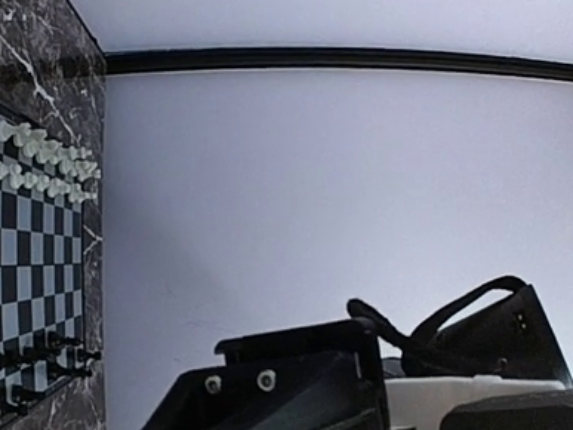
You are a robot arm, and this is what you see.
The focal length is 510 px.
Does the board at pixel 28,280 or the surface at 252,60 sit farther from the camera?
the surface at 252,60
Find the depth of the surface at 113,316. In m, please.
approximately 0.811 m
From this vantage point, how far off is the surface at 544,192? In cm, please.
approximately 90.7 cm
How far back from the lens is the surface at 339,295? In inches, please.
approximately 33.5 in
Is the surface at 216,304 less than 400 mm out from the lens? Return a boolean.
false
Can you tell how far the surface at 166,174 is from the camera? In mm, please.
approximately 849 mm
